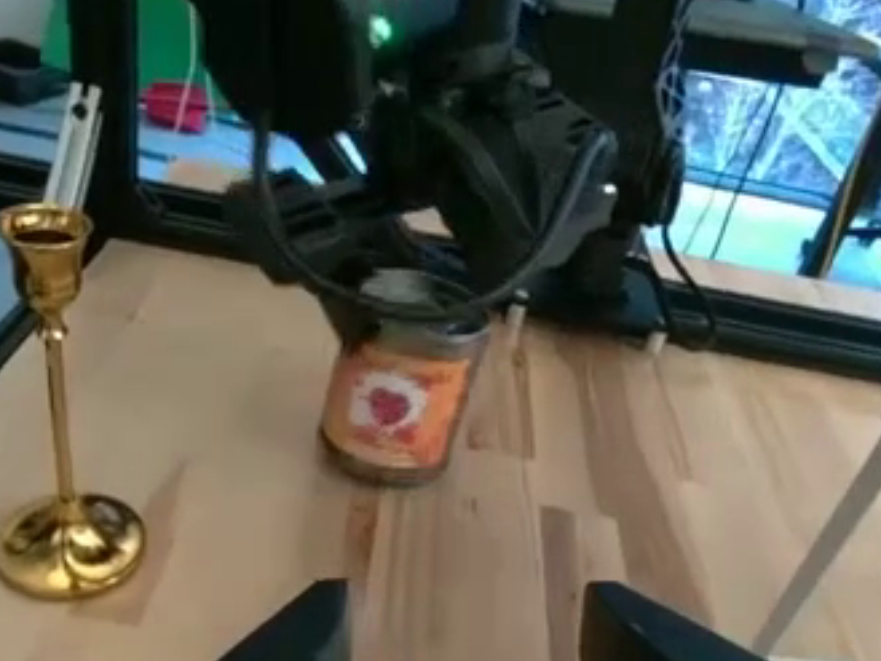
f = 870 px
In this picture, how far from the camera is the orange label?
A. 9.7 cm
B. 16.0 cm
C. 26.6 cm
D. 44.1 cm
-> D. 44.1 cm
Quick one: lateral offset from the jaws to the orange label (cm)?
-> 1.5 cm left
